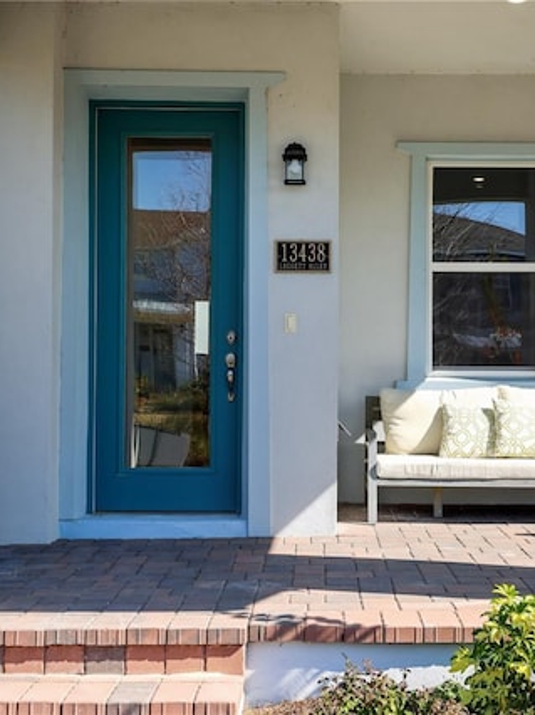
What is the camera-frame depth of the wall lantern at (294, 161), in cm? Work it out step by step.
Edge pixels: (295, 141), (295, 185)
True span across the line of sight ~ 24.2 cm
Span in pixels = 185 - 141 = 44 px
Focal length ~ 900 px
Distance from the camera = focal length * true span / span in pixels = 900 * 24.2 / 44 = 495.0 cm
